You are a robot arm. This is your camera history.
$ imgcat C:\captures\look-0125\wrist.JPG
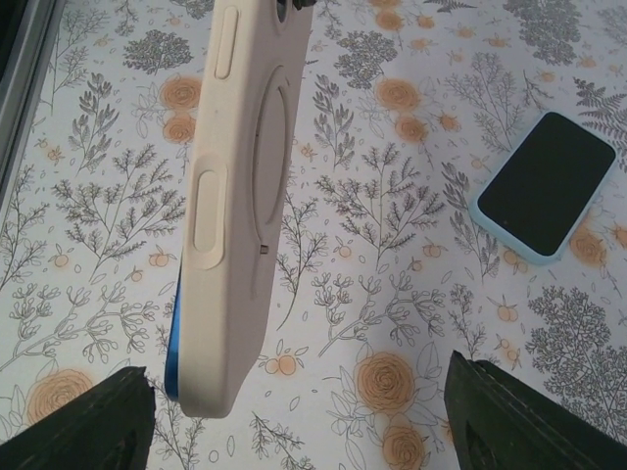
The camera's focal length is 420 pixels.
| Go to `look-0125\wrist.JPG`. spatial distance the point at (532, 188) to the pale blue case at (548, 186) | 15 mm |
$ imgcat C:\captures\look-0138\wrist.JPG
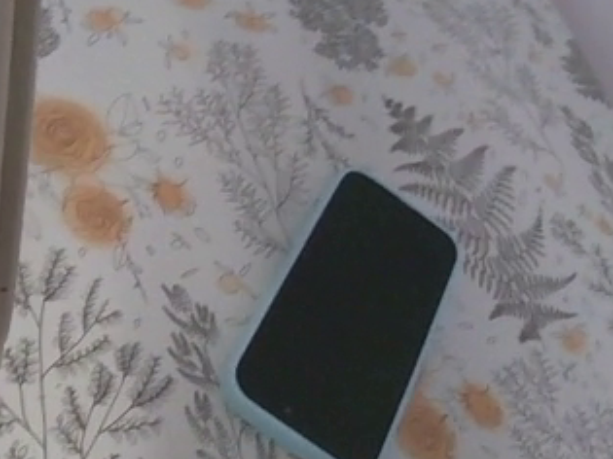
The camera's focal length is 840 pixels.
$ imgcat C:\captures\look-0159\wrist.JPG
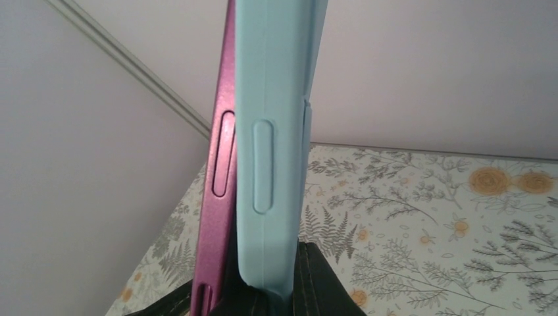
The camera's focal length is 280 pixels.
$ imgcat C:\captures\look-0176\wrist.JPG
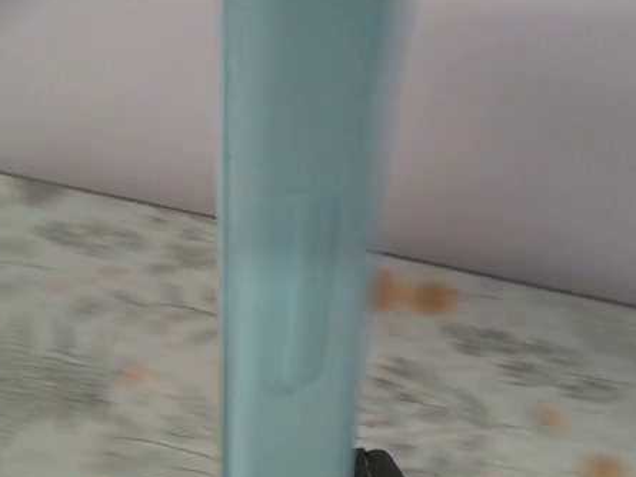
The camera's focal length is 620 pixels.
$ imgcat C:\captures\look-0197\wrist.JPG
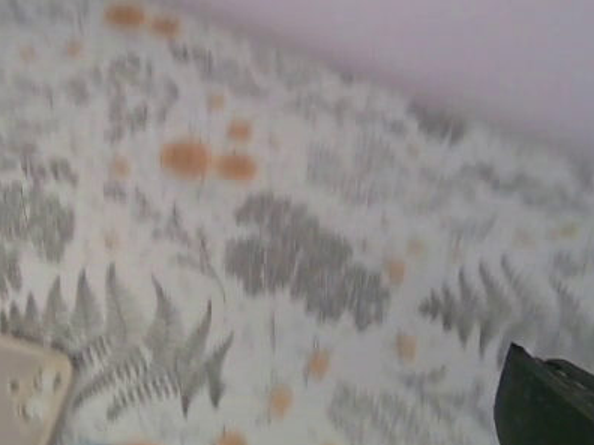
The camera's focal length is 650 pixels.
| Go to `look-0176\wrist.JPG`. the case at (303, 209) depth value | 58 mm |
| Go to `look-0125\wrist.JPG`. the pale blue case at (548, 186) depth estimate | 351 mm |
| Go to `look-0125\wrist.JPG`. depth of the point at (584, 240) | 346 mm |
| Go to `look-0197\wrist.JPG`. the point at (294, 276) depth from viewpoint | 463 mm |
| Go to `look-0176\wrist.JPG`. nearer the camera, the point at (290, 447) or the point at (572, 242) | The point at (290, 447) |
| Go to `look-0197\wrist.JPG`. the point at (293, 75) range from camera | 580 mm |
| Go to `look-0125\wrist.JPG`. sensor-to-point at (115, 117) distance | 352 mm |
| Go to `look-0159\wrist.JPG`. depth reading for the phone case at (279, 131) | 49 mm |
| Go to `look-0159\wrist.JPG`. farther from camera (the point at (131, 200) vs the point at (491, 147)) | The point at (131, 200) |
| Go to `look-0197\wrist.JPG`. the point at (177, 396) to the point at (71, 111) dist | 249 mm |
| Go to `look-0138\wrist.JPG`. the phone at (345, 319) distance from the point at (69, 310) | 120 mm |
